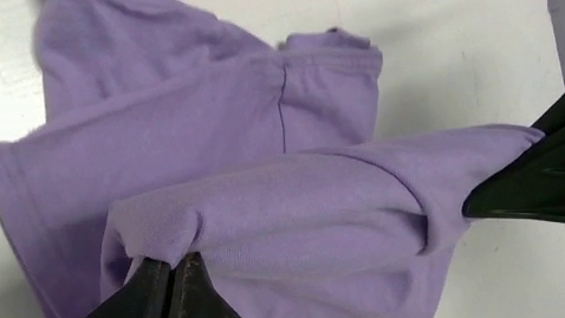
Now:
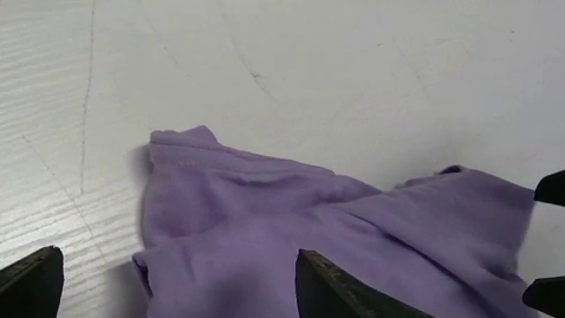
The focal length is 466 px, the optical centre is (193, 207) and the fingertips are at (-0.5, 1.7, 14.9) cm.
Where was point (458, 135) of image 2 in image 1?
[345, 5]
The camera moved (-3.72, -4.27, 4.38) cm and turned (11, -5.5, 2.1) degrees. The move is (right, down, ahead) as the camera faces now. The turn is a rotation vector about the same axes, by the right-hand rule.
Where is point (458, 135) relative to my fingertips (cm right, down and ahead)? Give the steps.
In image 1: (345, 5)
Lens distortion: small
Without the rotation = (345, 5) rotated by (-11, 5.5, -2.1) degrees = (379, 93)
Disparity in x = 379 - 458 = -79 px
Pixels from centre = 379 - 193 = 186 px
Depth = (focal length * move right - pixels from centre * move ahead) / disparity = (466 * (-3.72) - 186 * 4.38) / (-79) = (-1733.52 - 814.68) / (-79) = -2548.2 / (-79) = 32.3 cm
Right of the camera ~ 18.6 cm
Down from the camera ~ -5.1 cm
From the fingertips = (right, down, depth) - fingertips = (18.6, -5.1, 32.3) - (-0.5, 1.7, 14.9) = (19.1, -6.8, 17.4) cm
Would the fingertips close on that exact spot? no
